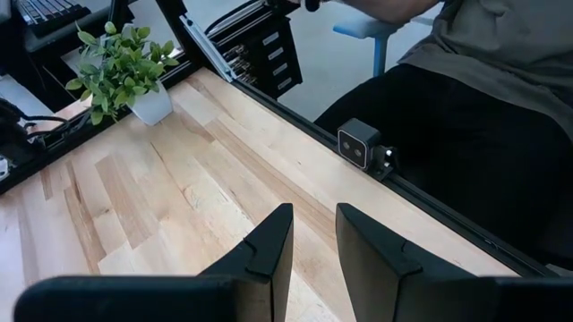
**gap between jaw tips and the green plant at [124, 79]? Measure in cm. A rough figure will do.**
approx. 44 centimetres

